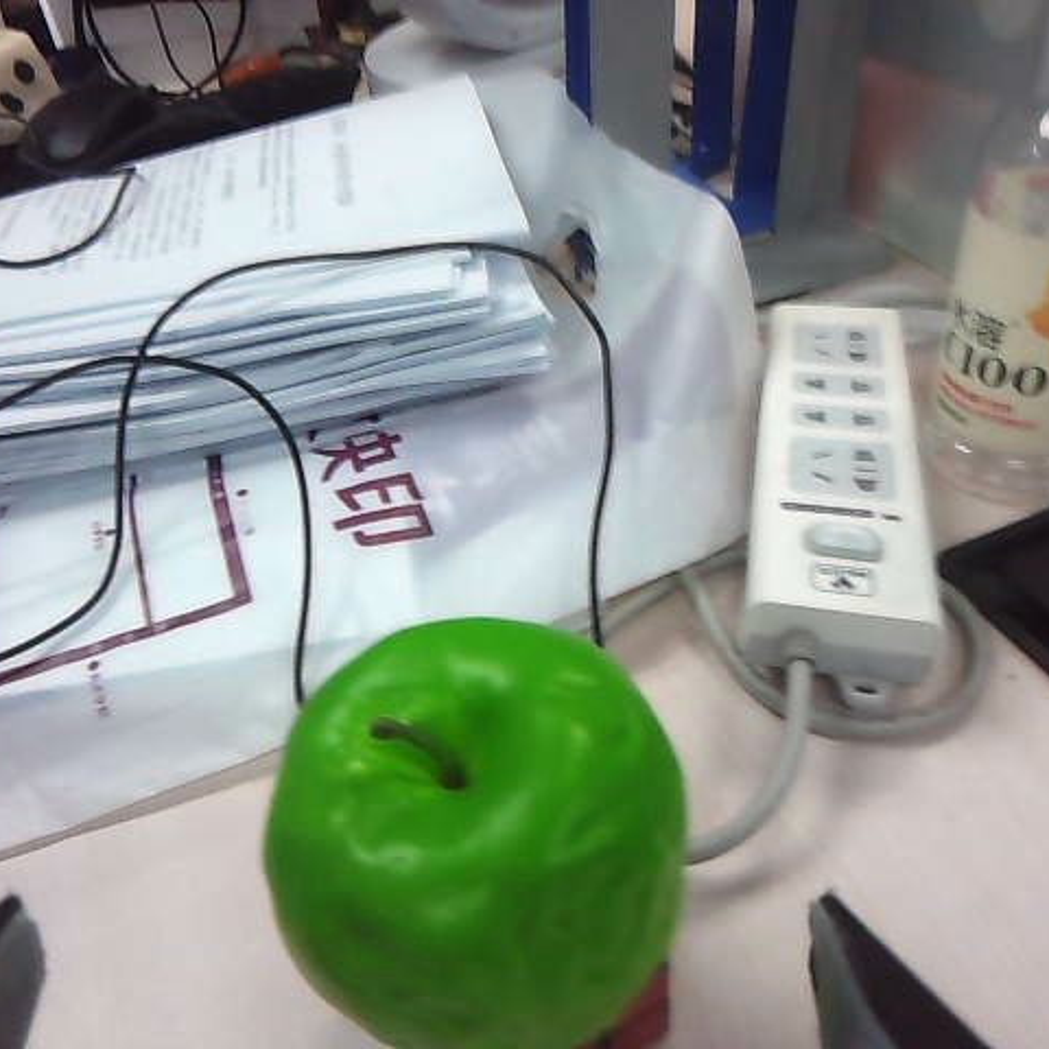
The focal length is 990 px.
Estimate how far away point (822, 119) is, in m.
0.525
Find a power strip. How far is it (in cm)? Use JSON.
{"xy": [844, 492], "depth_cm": 33.7}
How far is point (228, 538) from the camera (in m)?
0.365
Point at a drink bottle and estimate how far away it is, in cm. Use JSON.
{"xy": [1047, 328], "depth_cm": 33.8}
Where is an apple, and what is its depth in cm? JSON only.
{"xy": [475, 840], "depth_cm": 16.0}
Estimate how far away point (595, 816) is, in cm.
16.4
